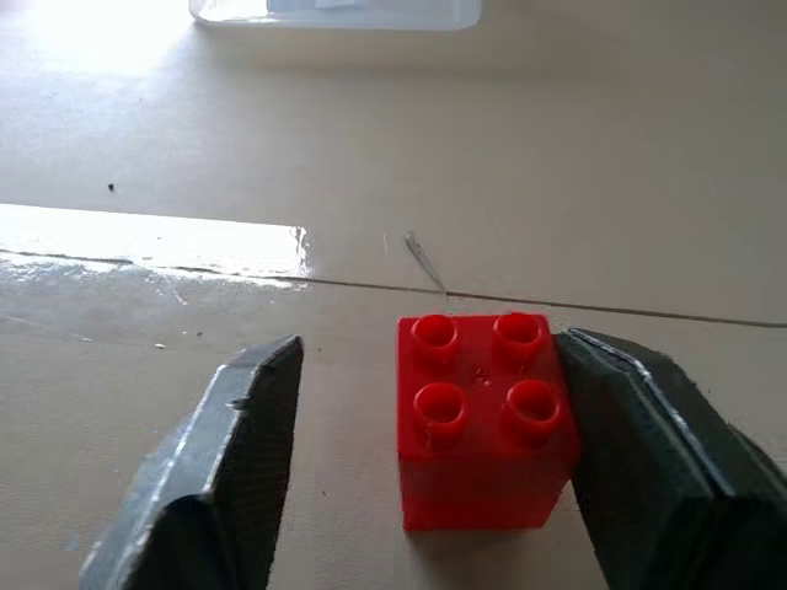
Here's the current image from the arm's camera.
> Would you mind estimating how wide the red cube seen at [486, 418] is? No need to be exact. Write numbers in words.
Three centimetres.
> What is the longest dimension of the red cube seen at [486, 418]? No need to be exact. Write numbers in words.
Five centimetres.
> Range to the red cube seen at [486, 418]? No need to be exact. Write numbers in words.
Nine centimetres.
